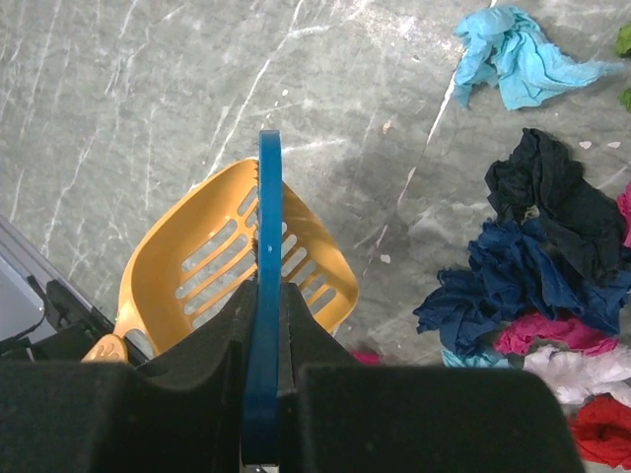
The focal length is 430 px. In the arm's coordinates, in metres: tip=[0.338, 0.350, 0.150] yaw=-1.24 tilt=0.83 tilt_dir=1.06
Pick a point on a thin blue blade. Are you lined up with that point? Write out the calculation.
Thin blue blade: pixel (259, 440)
Going straight down, the gripper lands at: (414, 214)
Gap right in the picture ~ 0.039 m (measured parallel to the ground, though from here the point appears left of the landing spot)
Gap up in the picture ~ -0.005 m
Picture right, in the arm's axes = (cos(yaw), sin(yaw)) = (cos(-1.24), sin(-1.24)) = (0.325, -0.946)
Picture up, in the arm's axes = (-sin(yaw), cos(yaw)) = (0.946, 0.325)
Move = gap right * picture right + gap up * picture up = 0.039 * (0.325, -0.946) + (-0.005) * (0.946, 0.325) = (0.008, -0.039) m
New position = tip + move = (0.338, 0.350) + (0.008, -0.039) = (0.346, 0.311) m
Length of the move = sqrt(0.008**2 + (-0.039)**2) = 0.040 m
Lined up (within 0.02 m)? 0.040 >= 0.02, so no
